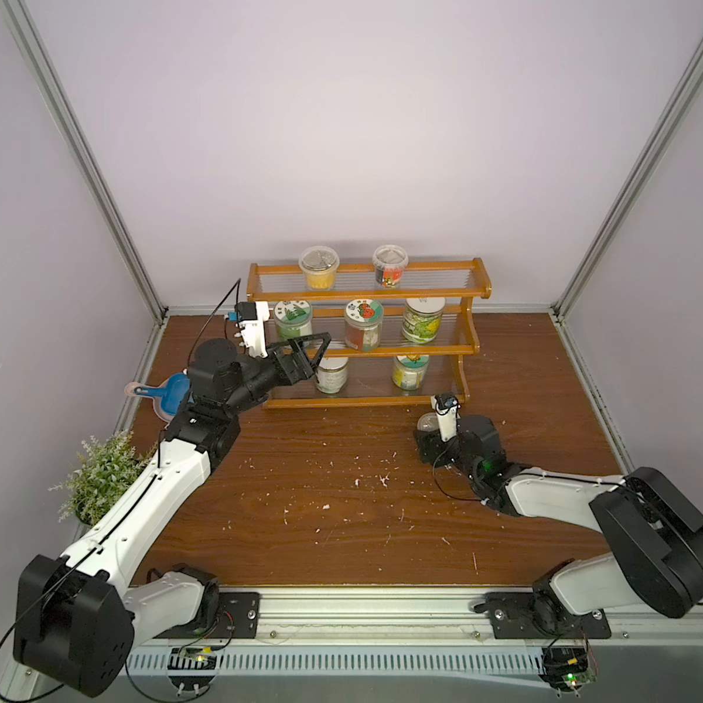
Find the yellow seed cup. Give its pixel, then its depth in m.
(318, 263), 0.837 m
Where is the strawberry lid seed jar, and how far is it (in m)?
(364, 316), 0.888 m
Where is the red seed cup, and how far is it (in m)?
(389, 260), 0.841 m
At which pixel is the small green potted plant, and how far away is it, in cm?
(102, 461), 75.7 cm
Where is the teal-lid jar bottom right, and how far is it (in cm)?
(409, 372), 99.4 cm
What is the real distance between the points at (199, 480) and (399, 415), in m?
0.58
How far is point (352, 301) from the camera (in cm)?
91.6
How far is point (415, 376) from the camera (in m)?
1.00
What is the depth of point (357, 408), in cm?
102.0
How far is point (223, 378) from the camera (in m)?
0.57
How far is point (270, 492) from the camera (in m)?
0.90
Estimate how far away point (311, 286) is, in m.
0.87
